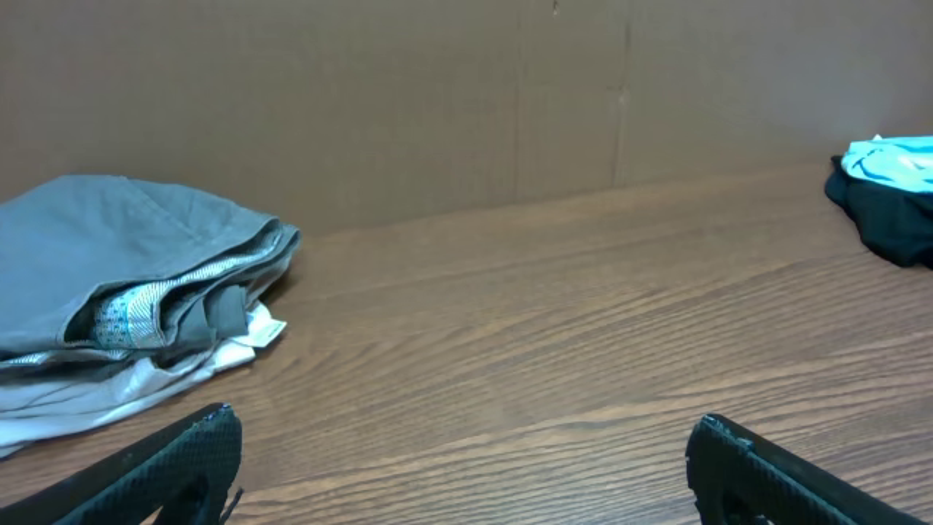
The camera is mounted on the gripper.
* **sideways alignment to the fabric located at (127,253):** 0.297 m left
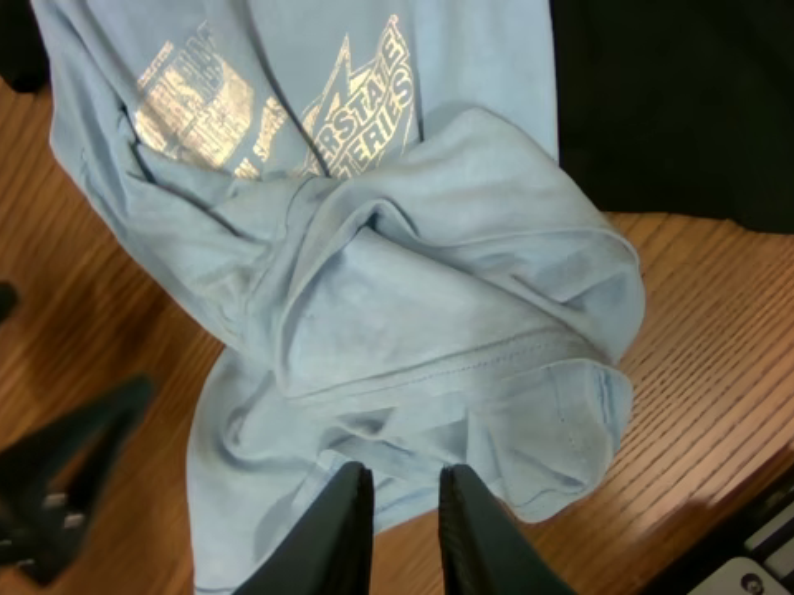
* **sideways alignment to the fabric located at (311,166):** 0.049 m left
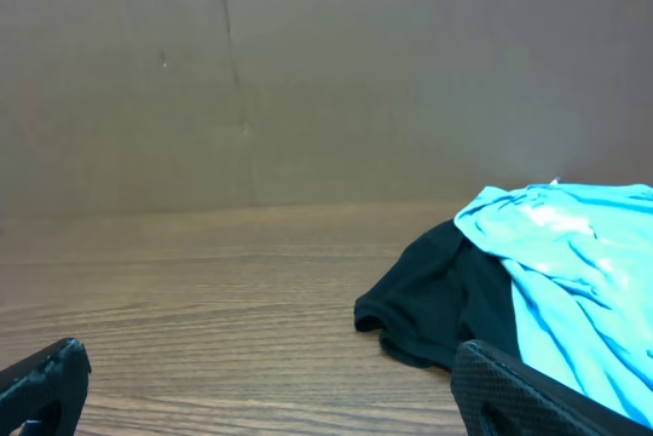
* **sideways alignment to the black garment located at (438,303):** 0.153 m right
